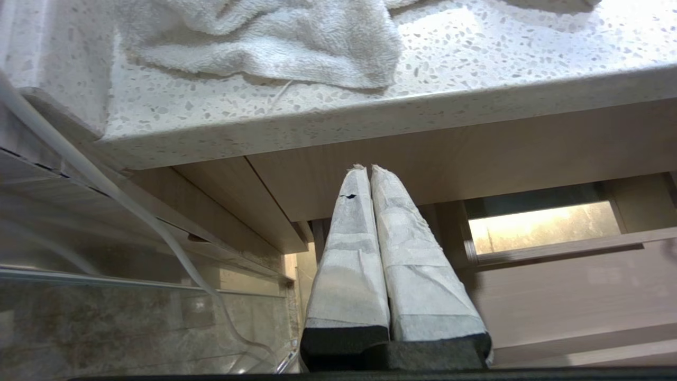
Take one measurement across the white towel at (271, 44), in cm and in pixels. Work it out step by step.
Physical size ≈ 12.7 cm
Edges: (125, 44), (401, 44)
Size in pixels = 401 - 125 = 276 px
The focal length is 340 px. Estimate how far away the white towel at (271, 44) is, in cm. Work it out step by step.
Depth = focal length * physical size / size in pixels = 340 * 12.7 / 276 = 15.6 cm
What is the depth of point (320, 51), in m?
0.15
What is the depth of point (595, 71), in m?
0.16
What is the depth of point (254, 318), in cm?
54.3
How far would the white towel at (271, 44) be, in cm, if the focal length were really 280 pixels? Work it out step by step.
Depth = focal length * physical size / size in pixels = 280 * 12.7 / 276 = 12.9 cm
